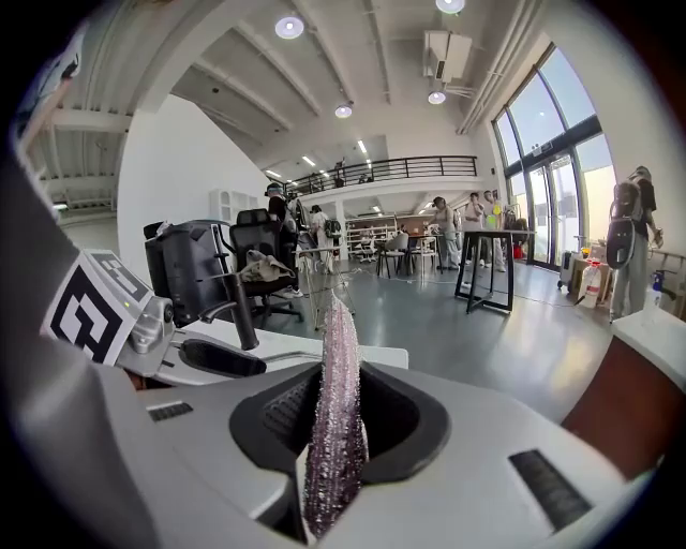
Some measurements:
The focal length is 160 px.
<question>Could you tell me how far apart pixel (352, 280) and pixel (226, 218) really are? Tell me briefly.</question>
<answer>The distance from pixel (352, 280) to pixel (226, 218) is 2413 mm.</answer>
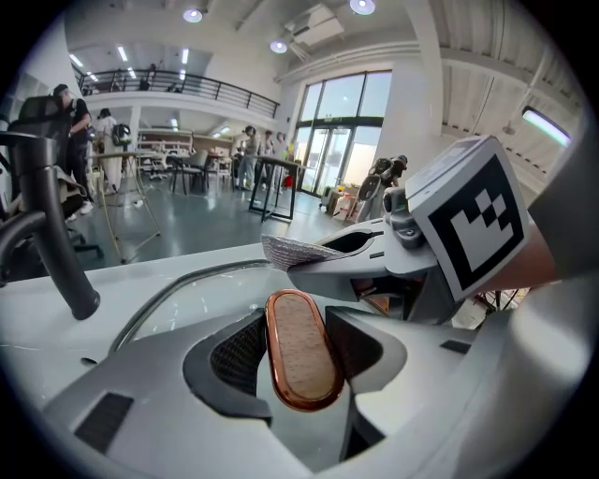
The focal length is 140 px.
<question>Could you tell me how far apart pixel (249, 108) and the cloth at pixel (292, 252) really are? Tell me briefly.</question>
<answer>The distance from pixel (249, 108) to the cloth at pixel (292, 252) is 6545 mm.</answer>
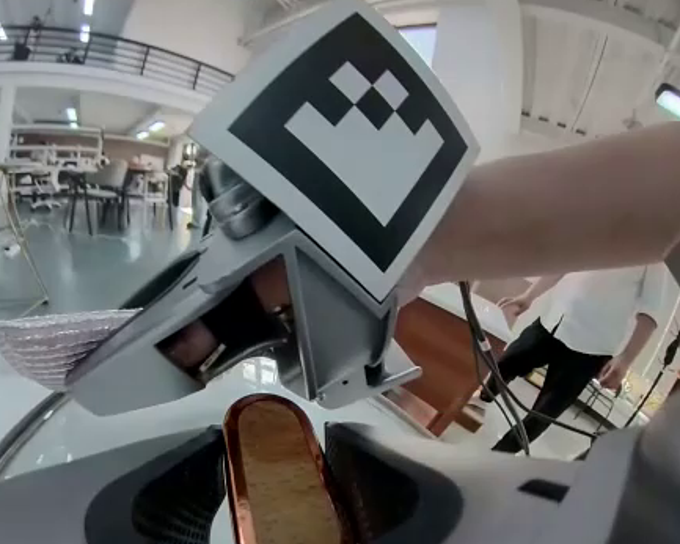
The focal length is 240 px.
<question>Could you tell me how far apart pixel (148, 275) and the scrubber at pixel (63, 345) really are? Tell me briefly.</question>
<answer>The distance from pixel (148, 275) to the scrubber at pixel (63, 345) is 1554 mm.</answer>
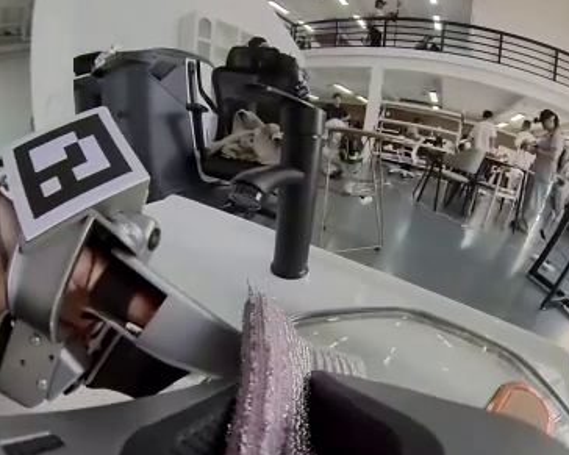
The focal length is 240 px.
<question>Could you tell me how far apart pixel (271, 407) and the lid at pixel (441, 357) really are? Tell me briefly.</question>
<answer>The distance from pixel (271, 407) to the lid at pixel (441, 357) is 177 mm.</answer>
